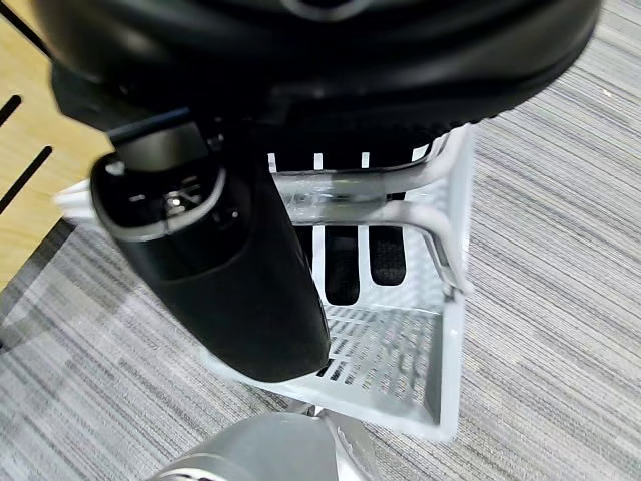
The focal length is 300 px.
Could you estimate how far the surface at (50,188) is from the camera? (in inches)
22.4 inches
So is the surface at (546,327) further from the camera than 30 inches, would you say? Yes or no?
no
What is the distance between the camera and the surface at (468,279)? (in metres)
0.606 metres
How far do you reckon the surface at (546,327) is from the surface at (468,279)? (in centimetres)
16.2 centimetres
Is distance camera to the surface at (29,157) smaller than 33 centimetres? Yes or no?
no
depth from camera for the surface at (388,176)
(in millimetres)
90 millimetres
